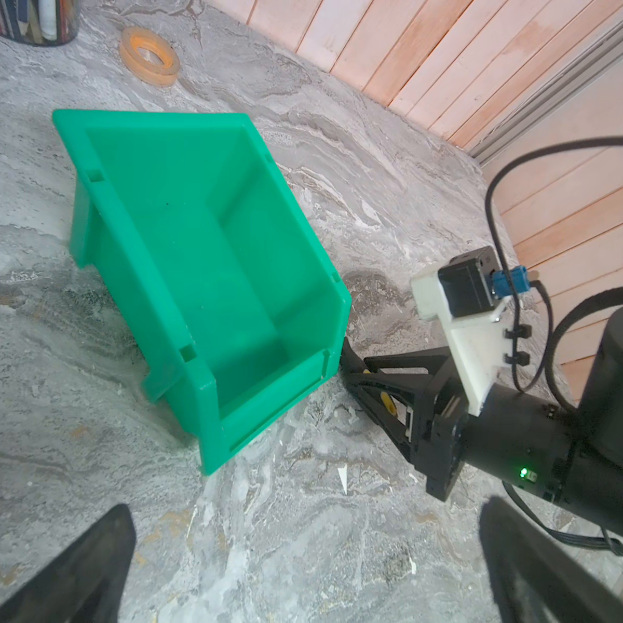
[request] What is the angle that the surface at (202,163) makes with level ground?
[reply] ~85 deg.
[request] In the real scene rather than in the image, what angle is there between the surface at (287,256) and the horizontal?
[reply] ~87 deg.
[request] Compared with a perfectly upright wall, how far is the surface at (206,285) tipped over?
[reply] ~89 deg.
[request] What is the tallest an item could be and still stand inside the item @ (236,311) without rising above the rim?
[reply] ~7.8 cm.
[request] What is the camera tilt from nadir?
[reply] ~43 deg.
